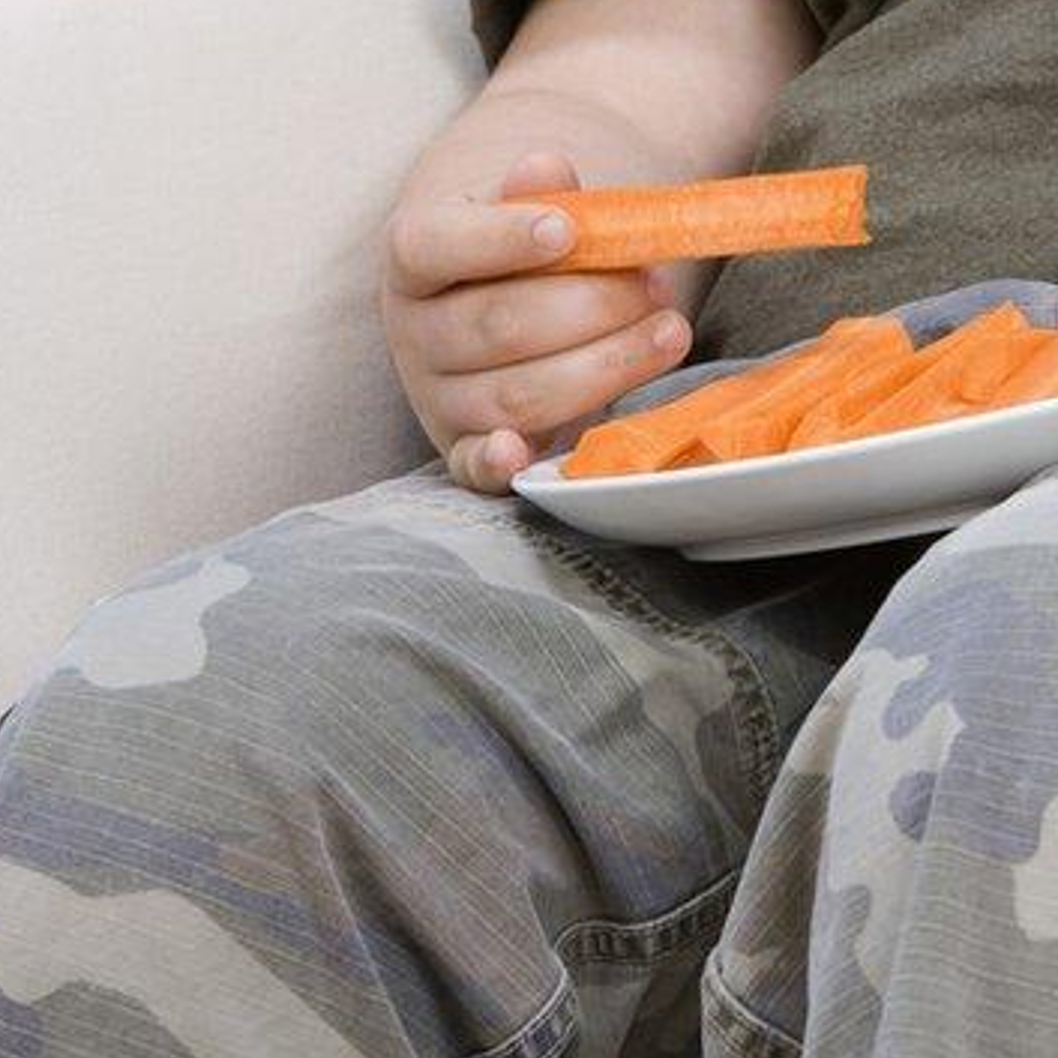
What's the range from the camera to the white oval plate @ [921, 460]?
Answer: That's 132.5 cm.
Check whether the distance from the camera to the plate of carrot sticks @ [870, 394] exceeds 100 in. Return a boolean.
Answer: false
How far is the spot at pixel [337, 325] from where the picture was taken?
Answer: Its depth is about 166.6 cm.
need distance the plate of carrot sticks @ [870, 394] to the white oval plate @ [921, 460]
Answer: Roughly 8.6 cm in a straight line.
